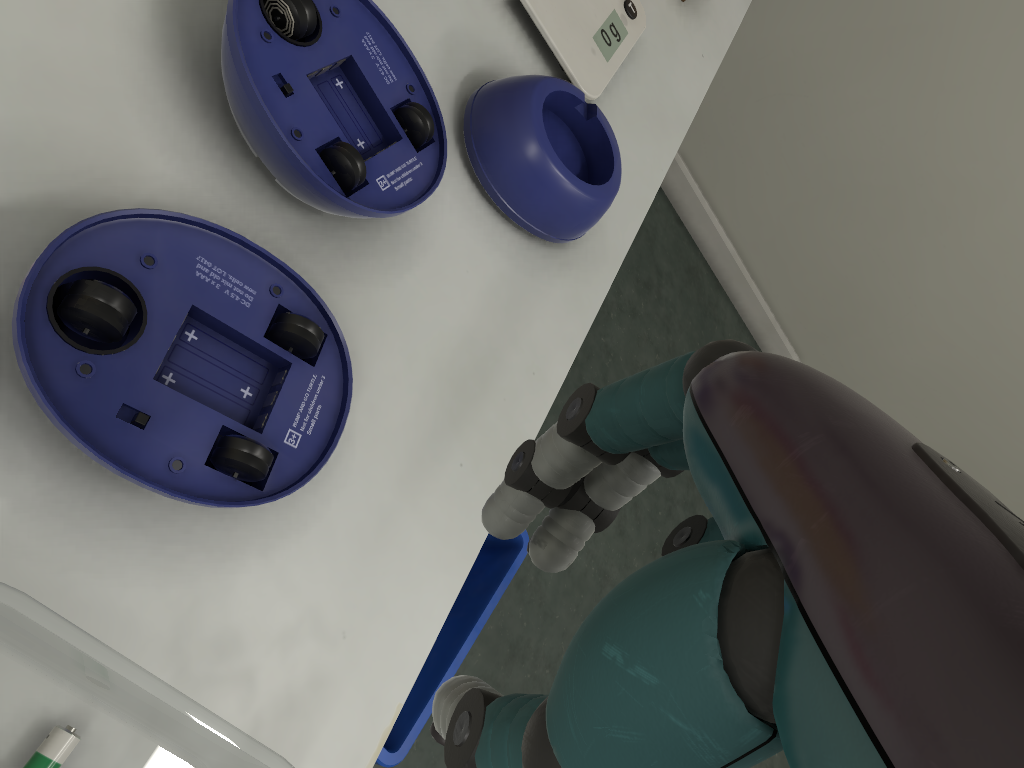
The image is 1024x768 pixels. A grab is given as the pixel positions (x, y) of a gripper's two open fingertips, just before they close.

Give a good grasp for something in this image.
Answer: [[322, 179], [365, 154]]

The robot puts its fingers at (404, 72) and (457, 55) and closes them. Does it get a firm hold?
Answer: No

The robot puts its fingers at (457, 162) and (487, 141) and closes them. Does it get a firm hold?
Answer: No

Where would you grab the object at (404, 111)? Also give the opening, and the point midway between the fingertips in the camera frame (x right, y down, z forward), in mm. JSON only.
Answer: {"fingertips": [[388, 129], [438, 119]], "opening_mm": 40, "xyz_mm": [-54, -143, 396]}

